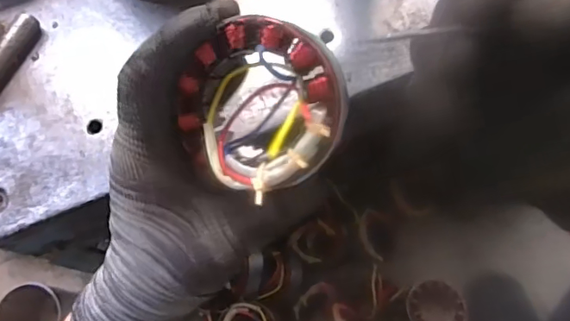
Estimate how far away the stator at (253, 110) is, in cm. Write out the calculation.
Opposite edges: (260, 15), (260, 203)
True span ≈ 9.6 cm
Apparent span = 203 − 15 = 188 px
Focal length ≈ 520 px
Distance = focal length × true span ÷ apparent span = 520 × 9.6 ÷ 188 = 26.6 cm
